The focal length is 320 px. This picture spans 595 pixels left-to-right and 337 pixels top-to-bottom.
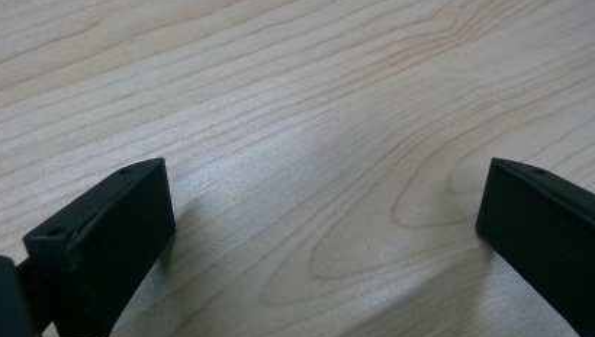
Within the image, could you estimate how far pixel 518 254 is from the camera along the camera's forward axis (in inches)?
3.33

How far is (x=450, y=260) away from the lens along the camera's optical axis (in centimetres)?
12.6

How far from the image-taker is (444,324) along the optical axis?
0.118 m

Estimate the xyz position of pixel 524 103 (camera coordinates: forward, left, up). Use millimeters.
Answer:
(153, -112, 32)

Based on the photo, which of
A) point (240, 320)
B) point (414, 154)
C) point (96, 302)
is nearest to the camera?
point (96, 302)

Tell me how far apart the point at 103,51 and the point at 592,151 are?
0.239 meters

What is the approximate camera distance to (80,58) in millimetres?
154

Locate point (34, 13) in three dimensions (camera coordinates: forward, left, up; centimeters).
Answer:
(16.3, 13.7, 8.0)

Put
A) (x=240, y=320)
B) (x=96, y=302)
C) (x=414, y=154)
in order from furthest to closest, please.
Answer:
(x=414, y=154)
(x=240, y=320)
(x=96, y=302)

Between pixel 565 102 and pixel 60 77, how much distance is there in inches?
9.69

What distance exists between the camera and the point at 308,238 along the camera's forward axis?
12.8 centimetres

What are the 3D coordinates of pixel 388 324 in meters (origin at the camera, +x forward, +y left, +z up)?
(0.118, -0.034, -0.059)

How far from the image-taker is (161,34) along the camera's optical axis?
0.526 feet

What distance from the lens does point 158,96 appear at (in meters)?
0.147

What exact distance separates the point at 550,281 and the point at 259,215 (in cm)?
9.5

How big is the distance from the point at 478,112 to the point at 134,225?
0.152 meters

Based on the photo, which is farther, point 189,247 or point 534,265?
point 189,247

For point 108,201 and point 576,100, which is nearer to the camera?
point 108,201

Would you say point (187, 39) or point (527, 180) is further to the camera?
point (187, 39)

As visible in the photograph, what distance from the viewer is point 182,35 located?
6.32 inches

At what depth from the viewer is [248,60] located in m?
0.156

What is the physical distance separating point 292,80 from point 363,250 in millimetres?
85

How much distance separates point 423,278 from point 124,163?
0.133 m
